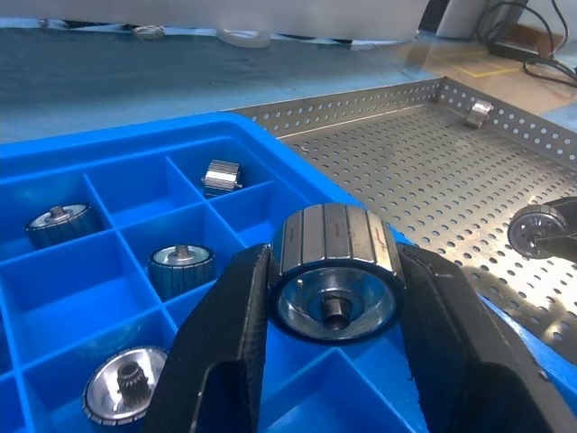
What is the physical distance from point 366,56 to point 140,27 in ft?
1.304

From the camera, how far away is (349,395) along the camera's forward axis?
14.5 cm

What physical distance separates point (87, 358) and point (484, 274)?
249mm

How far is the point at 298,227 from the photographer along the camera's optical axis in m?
0.098

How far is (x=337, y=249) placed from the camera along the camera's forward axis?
0.086m

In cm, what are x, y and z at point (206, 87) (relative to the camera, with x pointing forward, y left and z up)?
(42.3, 9.6, 15.8)

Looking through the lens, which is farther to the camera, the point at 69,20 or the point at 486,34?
the point at 486,34

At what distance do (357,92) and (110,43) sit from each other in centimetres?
34.3

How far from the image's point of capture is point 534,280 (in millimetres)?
257

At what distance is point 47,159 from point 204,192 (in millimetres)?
88

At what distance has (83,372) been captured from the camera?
0.447 ft

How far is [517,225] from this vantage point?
0.254 metres

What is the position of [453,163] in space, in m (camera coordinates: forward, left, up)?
(0.391, -0.184, 0.062)

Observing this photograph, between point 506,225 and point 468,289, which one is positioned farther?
point 506,225

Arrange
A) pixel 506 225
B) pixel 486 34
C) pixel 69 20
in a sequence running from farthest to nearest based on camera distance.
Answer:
pixel 486 34, pixel 69 20, pixel 506 225

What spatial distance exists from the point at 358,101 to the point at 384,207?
17.2cm

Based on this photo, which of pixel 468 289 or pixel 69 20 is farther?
pixel 69 20

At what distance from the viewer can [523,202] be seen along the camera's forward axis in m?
0.348

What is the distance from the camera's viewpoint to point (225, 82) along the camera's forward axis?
1.460 feet

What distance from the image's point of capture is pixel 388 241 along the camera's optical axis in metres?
0.095

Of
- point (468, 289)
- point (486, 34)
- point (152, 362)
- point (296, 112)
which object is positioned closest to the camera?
point (468, 289)

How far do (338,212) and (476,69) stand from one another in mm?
811

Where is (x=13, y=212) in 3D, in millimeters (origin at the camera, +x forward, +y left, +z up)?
(186, 144, 4)
